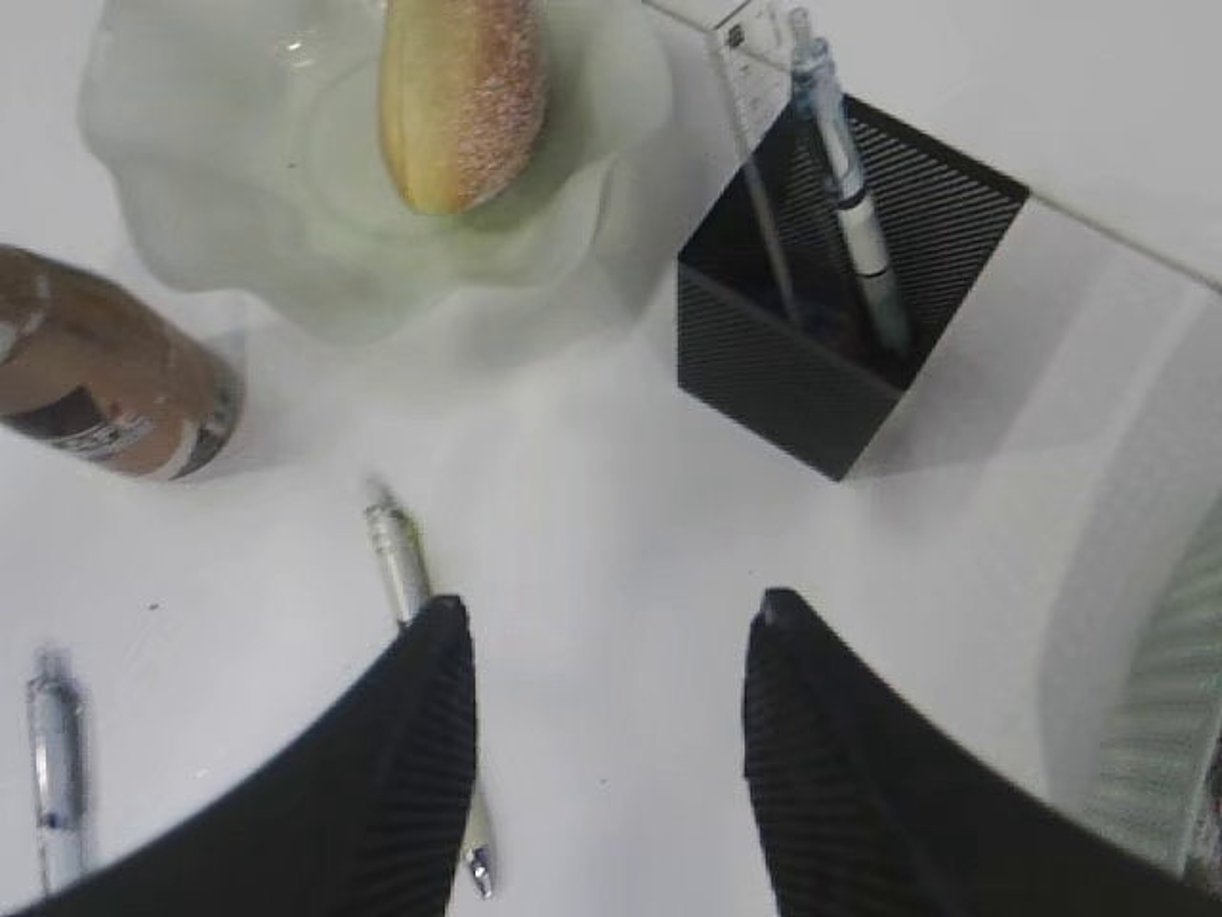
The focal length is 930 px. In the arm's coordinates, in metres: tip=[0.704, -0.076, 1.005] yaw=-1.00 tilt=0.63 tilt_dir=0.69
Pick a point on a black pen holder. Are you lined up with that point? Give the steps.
Black pen holder: at (812, 383)
Where the gripper would land if lowered vertically: (645, 614)
Gap right in the picture ≈ 0.051 m
Gap up in the picture ≈ 0.065 m
Picture right, in the arm's axes = (cos(yaw), sin(yaw)) = (cos(-1.00), sin(-1.00)) = (0.540, -0.841)
Picture up, in the arm's axes = (-sin(yaw), cos(yaw)) = (0.841, 0.540)
Move = gap right × picture right + gap up × picture up = 0.051 × (0.540, -0.841) + 0.065 × (0.841, 0.540) = (0.082, -0.008) m
New position = tip + move = (0.704, -0.076) + (0.082, -0.008) = (0.786, -0.084) m
Length of the move = √(0.082² + (-0.008)²) = 0.082 m
Lined up (within 0.02 m)? 0.082 ≥ 0.02, so no
